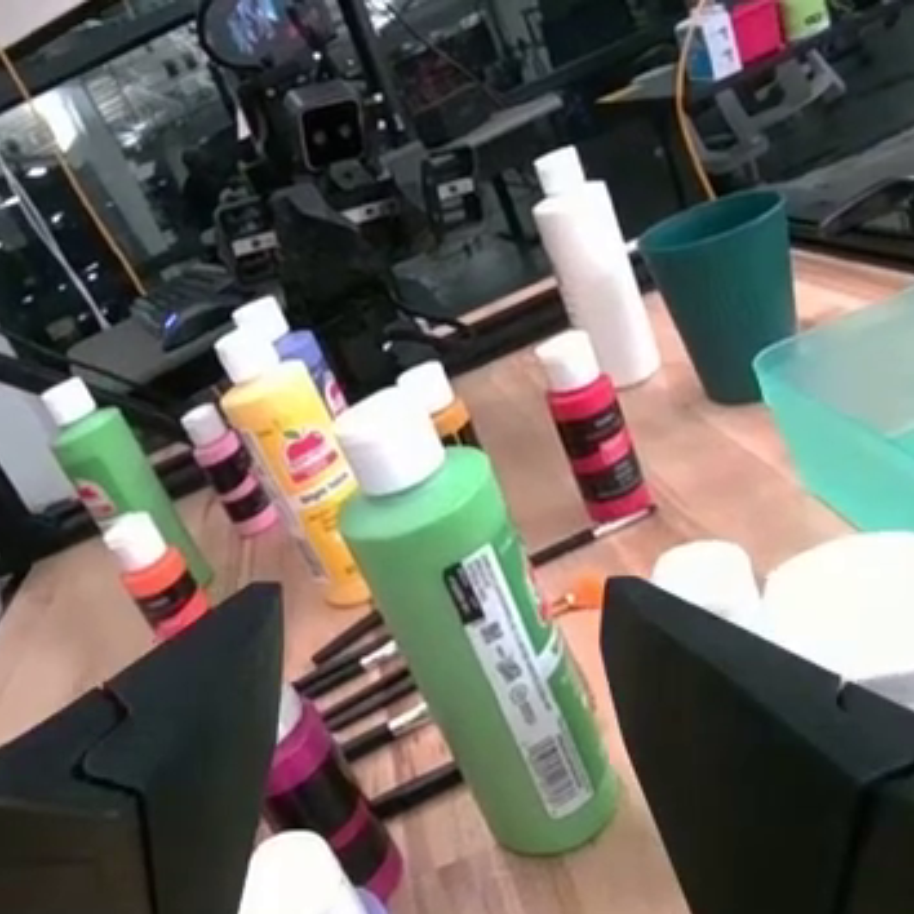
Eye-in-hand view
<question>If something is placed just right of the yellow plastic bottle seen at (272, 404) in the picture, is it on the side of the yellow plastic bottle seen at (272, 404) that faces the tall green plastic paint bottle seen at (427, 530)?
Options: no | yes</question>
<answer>yes</answer>
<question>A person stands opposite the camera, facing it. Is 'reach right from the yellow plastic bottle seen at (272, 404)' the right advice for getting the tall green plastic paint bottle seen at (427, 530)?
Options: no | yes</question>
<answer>no</answer>
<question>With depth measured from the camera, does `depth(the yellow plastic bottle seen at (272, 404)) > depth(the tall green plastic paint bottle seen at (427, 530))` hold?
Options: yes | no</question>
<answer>yes</answer>
